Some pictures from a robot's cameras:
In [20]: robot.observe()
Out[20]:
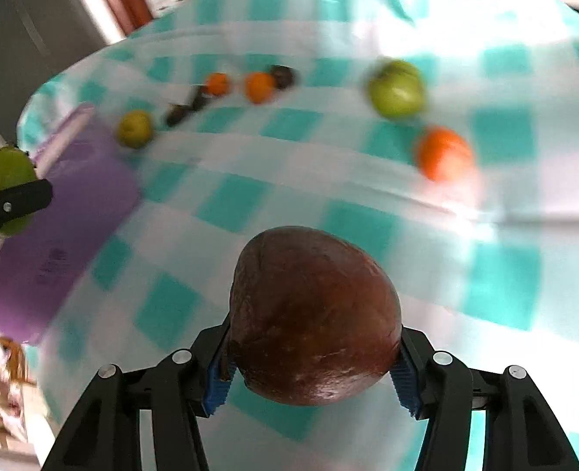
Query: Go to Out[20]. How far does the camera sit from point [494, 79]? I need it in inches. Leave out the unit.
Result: 6.1
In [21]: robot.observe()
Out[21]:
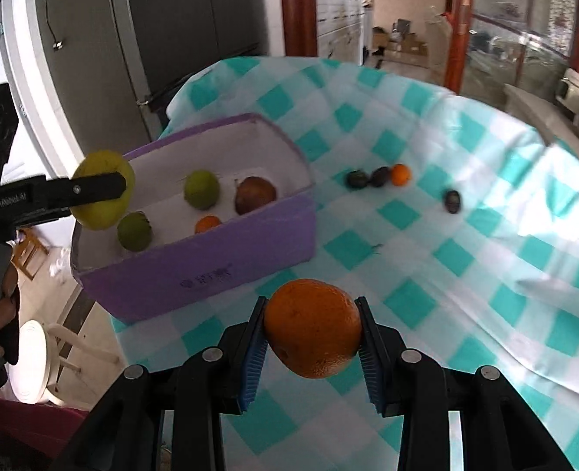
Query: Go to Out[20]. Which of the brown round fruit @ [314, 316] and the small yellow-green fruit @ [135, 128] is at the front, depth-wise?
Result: brown round fruit
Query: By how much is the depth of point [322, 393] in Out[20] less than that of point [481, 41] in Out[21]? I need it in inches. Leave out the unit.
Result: 32.6
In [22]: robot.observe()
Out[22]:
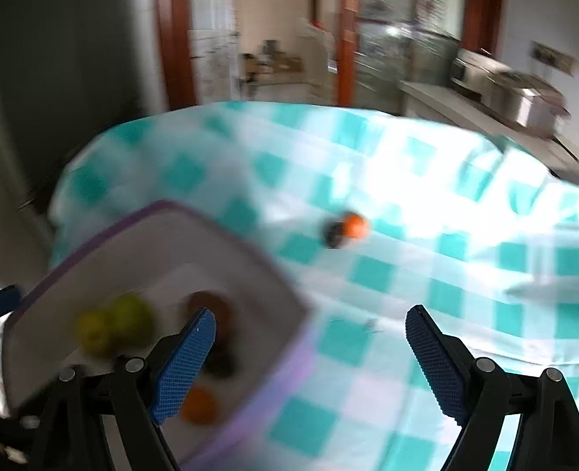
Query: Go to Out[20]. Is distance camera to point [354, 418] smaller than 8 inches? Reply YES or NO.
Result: YES.
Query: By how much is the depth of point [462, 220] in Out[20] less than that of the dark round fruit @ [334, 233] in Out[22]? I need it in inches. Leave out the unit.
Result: 8.8
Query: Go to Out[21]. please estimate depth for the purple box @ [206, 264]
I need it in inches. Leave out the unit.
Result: 11.0
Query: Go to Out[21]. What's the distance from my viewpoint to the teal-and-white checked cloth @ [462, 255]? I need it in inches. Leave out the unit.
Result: 13.2
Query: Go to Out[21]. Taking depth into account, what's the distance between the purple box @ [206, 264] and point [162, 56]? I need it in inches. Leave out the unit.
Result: 25.2
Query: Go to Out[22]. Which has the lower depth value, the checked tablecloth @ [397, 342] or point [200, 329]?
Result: point [200, 329]
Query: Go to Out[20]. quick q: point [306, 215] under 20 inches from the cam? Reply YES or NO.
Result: YES.
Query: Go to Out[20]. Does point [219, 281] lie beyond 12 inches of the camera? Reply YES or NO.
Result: NO.
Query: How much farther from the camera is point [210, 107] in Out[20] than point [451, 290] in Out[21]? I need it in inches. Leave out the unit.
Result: 2.0
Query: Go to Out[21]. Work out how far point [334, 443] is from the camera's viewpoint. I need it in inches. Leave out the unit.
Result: 8.1
